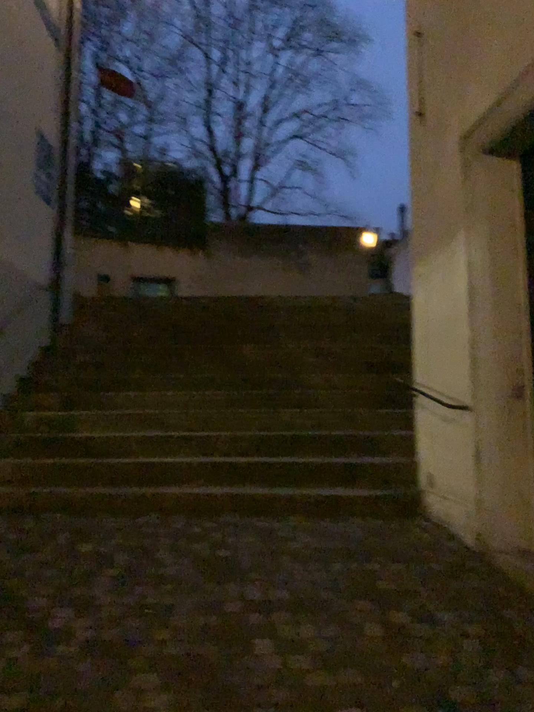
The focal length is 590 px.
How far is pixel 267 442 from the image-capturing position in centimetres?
472

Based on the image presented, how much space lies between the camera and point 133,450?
15.0ft

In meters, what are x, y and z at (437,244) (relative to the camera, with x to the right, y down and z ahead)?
(1.00, -0.61, 3.49)

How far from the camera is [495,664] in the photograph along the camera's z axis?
2.08 meters

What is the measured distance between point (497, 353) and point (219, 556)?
173cm

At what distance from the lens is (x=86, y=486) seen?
13.5ft

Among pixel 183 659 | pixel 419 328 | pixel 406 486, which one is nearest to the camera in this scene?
pixel 183 659

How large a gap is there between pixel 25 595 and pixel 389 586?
1.60 m

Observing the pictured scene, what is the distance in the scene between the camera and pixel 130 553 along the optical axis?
3.02 meters

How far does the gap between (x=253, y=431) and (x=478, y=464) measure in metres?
2.23

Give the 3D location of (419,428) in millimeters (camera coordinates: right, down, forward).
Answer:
(981, 509, 3777)

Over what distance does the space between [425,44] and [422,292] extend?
154 cm

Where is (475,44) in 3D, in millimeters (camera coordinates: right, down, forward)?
(1077, -1560, 3049)

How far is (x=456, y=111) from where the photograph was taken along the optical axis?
10.7 ft

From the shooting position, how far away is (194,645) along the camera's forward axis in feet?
7.16

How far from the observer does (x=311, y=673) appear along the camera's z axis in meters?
2.03

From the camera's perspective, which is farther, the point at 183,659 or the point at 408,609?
the point at 408,609

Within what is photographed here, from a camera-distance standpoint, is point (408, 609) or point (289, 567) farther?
point (289, 567)

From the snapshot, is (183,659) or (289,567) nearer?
(183,659)

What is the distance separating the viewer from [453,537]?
3232 mm

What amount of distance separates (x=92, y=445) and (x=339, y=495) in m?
1.99

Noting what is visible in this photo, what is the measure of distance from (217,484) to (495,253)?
92.0 inches

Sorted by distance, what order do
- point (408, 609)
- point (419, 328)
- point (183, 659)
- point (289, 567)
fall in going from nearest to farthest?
point (183, 659)
point (408, 609)
point (289, 567)
point (419, 328)
